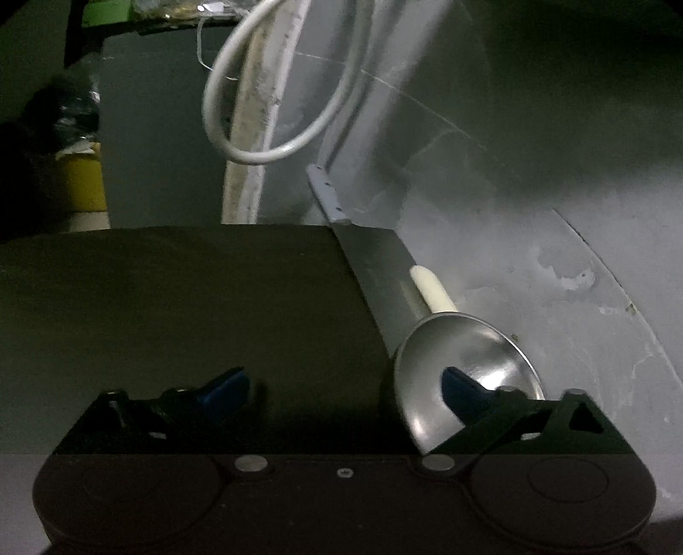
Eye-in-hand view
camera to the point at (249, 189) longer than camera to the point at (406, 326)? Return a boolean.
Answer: true
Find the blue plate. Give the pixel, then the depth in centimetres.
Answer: I don't see any blue plate in this image.
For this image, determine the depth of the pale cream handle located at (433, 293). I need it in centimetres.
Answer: Roughly 27.4cm.
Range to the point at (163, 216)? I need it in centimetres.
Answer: Somewhere near 85.5cm.
